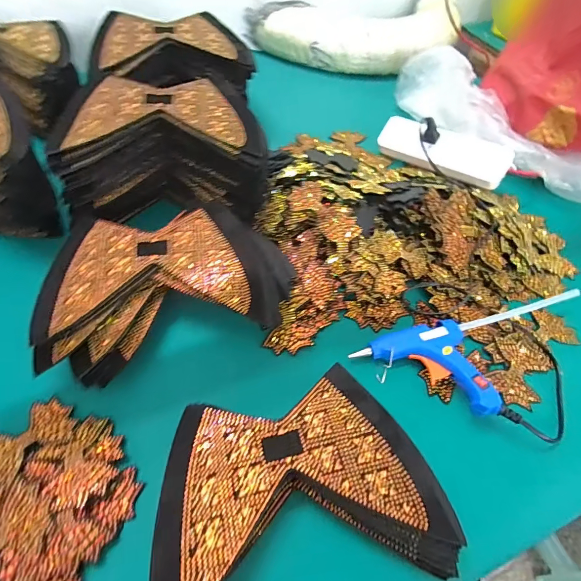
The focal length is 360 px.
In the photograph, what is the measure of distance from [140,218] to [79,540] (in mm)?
376

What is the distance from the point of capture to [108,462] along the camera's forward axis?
0.310 meters

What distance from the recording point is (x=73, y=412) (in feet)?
1.118

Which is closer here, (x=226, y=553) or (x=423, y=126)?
(x=226, y=553)

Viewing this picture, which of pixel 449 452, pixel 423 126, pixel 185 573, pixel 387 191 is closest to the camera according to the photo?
pixel 185 573

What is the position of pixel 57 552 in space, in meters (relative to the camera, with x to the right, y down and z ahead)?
(-0.179, 0.202, 0.266)

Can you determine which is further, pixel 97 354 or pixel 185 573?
pixel 97 354

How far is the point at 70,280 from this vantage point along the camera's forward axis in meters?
0.355

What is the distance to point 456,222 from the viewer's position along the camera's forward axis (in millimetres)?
474

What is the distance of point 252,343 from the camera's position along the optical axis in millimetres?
396

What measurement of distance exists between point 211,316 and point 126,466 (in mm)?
167

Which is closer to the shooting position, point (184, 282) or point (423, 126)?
point (184, 282)

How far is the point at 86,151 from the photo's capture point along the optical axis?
0.386 m

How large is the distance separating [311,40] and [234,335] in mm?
626

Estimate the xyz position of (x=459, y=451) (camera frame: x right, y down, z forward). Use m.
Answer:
(0.172, 0.165, 0.362)

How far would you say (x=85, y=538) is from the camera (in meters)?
0.275

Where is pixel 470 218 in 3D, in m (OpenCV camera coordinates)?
(0.233, -0.091, 0.479)

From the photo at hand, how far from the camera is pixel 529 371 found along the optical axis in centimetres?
39.0

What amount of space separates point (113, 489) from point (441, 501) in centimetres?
26.8

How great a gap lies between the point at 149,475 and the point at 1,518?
0.110 metres

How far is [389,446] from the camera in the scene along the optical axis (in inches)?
11.56

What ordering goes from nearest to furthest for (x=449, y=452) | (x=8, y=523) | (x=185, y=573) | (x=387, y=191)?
(x=185, y=573)
(x=8, y=523)
(x=449, y=452)
(x=387, y=191)

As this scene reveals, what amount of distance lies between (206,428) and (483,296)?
352mm
